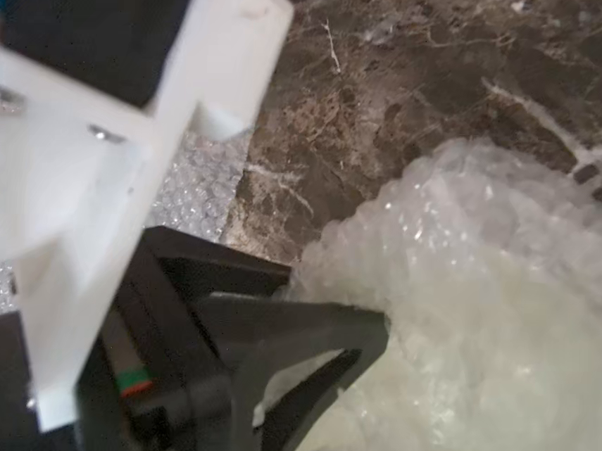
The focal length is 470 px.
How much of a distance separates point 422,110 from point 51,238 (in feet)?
0.486

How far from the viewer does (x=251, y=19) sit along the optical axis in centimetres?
8.9

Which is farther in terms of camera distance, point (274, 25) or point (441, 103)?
point (441, 103)

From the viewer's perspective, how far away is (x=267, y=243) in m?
0.236

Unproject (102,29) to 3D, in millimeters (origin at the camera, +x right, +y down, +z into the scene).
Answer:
(-32, -29, 75)

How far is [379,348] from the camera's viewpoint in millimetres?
162

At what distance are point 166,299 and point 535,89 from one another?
0.471 ft

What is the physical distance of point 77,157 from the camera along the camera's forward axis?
9.1 cm

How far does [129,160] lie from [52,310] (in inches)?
1.26

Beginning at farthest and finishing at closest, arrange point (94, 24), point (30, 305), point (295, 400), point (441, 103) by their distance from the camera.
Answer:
point (441, 103), point (295, 400), point (30, 305), point (94, 24)

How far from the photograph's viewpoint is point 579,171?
0.162 metres

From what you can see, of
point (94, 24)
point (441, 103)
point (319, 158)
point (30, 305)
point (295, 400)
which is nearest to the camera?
point (94, 24)

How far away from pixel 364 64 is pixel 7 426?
0.178 m

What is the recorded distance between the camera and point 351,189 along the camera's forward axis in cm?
21.1

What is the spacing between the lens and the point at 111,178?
0.088 m

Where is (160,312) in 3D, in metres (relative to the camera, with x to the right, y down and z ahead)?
(-0.034, 0.019, 0.112)

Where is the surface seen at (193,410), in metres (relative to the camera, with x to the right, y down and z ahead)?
(-0.021, 0.034, 0.093)

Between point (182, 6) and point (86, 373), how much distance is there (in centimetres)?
6.9

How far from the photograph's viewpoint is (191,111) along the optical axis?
8.7cm

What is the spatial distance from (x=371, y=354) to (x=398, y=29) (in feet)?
0.413

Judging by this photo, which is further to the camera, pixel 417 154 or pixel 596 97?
pixel 417 154

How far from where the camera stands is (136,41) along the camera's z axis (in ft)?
0.257

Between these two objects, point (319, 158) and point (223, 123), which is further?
point (319, 158)
